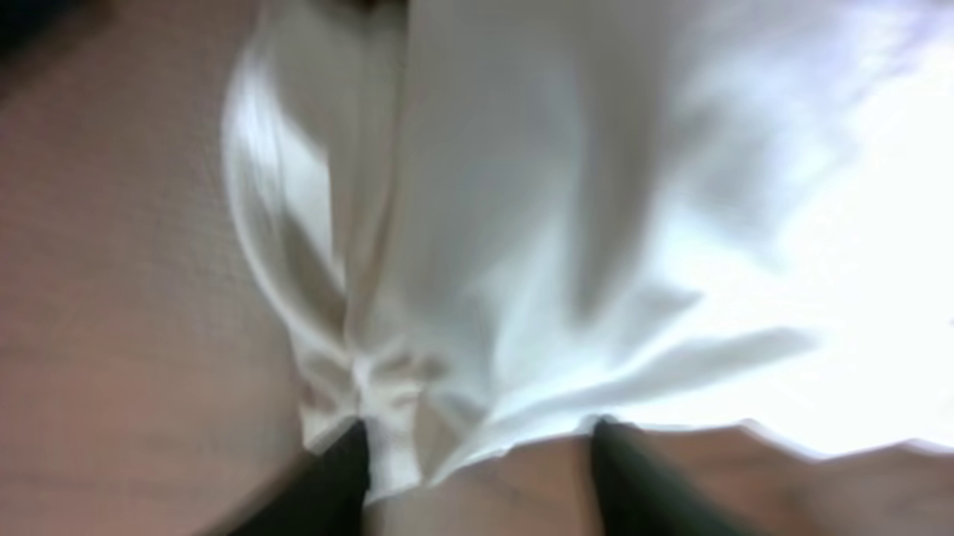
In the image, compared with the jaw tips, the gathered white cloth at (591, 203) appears higher.
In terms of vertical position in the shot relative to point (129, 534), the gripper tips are further up.
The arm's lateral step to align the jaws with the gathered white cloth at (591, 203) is 3.2 cm to the right.
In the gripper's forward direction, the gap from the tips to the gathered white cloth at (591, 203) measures 5.9 cm.
